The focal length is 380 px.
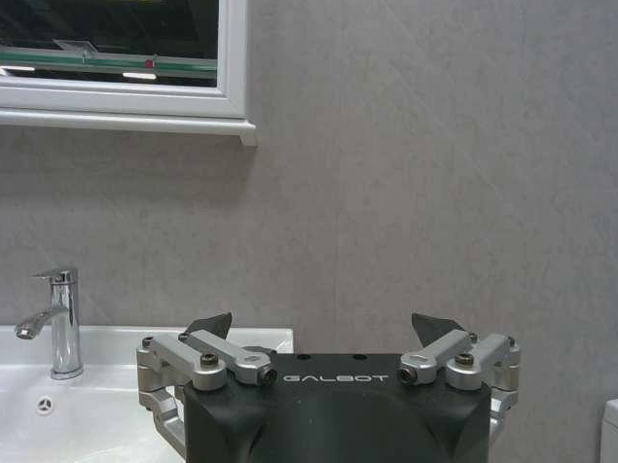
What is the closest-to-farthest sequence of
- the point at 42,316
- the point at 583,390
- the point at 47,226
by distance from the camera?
the point at 42,316
the point at 47,226
the point at 583,390

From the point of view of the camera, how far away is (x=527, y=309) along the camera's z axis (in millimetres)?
812

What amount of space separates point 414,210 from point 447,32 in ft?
1.230

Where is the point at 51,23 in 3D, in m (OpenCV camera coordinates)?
(-0.439, -0.355, 0.635)

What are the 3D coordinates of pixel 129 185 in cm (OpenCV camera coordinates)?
(-34.7, -9.0, 72.8)

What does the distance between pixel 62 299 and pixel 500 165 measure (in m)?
0.875

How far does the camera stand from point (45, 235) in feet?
2.347

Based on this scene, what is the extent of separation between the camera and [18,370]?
0.667 metres

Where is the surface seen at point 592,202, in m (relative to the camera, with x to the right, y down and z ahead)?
(0.611, -0.062, 0.820)

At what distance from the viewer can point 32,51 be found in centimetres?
63.2

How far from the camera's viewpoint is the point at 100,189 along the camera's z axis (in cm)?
72.3

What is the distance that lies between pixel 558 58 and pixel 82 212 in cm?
102.5

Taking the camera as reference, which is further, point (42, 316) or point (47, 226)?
point (47, 226)

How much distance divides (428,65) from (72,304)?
32.11 inches

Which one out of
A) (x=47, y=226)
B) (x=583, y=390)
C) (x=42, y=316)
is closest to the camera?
(x=42, y=316)

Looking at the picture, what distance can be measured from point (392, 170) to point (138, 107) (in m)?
0.485

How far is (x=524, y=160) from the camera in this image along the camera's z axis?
0.804 m

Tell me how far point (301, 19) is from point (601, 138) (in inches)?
27.05

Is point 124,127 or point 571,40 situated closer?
point 124,127

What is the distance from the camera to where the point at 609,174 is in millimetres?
822

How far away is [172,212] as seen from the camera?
2.418ft

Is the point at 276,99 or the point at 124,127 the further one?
the point at 276,99

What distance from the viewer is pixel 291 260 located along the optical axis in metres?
0.763
